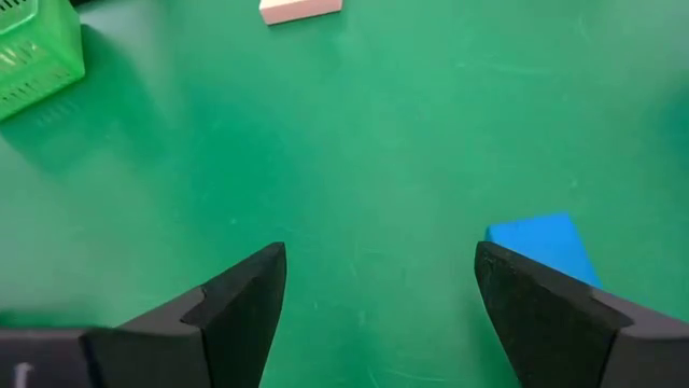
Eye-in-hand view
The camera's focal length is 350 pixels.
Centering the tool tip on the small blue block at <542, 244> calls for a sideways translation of 6.1 centimetres right.
